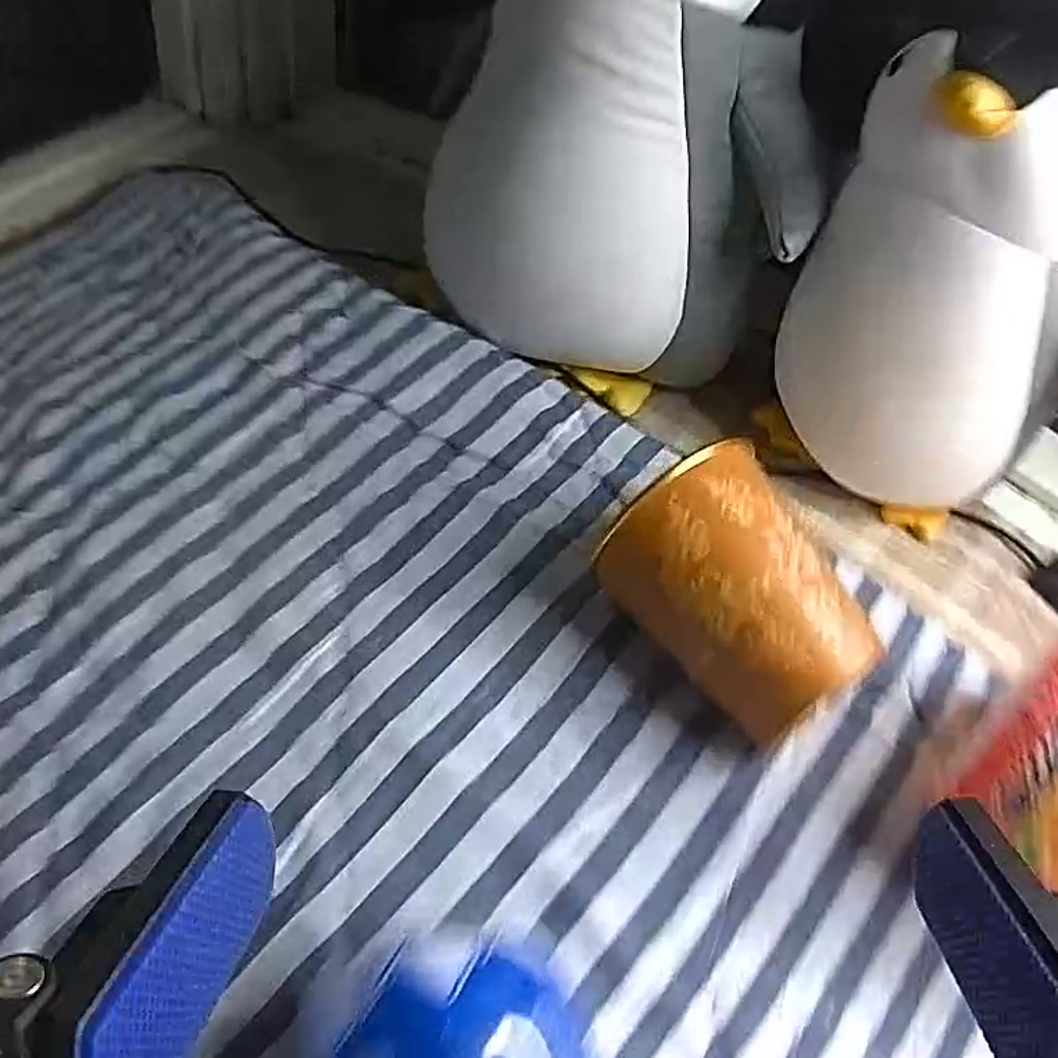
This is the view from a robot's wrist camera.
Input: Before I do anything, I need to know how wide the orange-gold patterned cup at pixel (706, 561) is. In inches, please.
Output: roughly 2.3 inches
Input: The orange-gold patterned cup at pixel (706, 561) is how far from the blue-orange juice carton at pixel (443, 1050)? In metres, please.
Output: roughly 0.163 metres
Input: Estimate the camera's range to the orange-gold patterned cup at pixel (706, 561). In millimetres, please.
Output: roughly 267 millimetres
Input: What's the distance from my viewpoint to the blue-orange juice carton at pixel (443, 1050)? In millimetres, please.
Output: roughly 164 millimetres
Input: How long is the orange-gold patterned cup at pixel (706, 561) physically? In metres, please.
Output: roughly 0.086 metres
